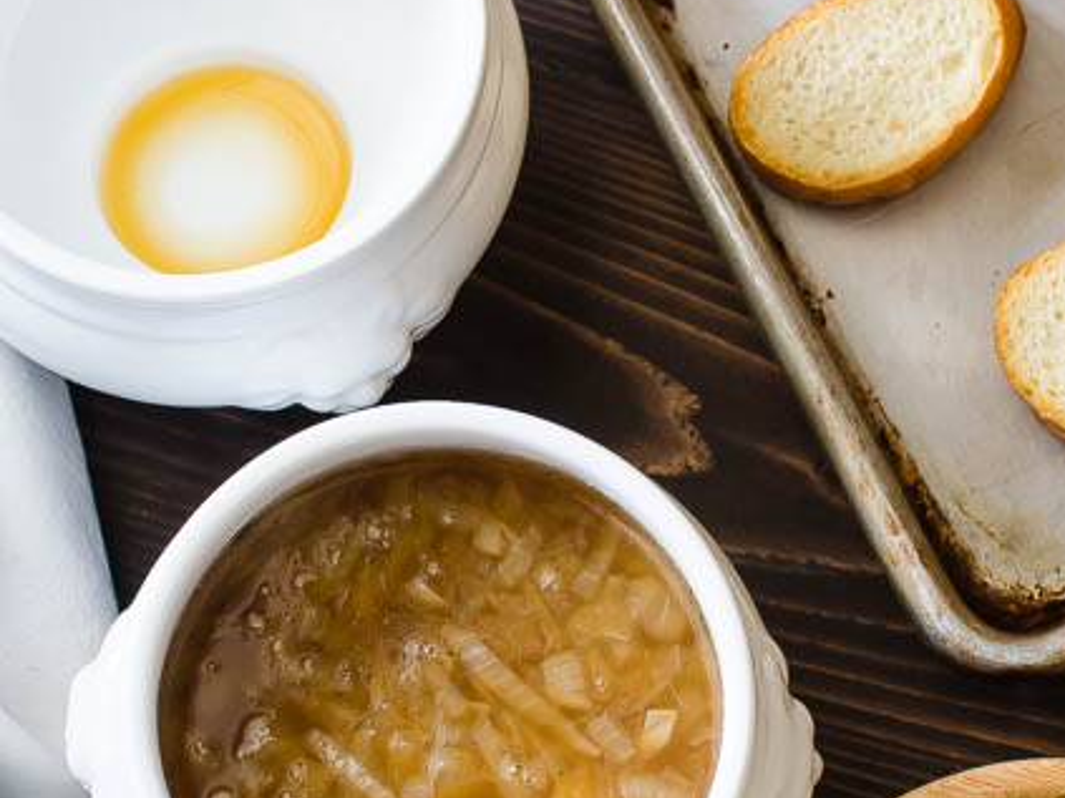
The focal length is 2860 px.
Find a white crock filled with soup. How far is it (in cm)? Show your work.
Pixel: (441, 741)
Opposite edges: (74, 706), (814, 776)
Size in pixels = sqrt((814 - 74)**2 + (776 - 706)**2) = 743 px
Actual size ~ 13.3 cm
Distance from the camera = focal length * actual size / size in pixels = 2860 * 13.3 / 743 = 51.2 cm
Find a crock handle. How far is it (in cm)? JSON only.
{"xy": [784, 736], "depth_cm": 52.2}
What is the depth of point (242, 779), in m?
0.511
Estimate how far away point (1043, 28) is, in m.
0.606
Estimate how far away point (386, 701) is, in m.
0.520
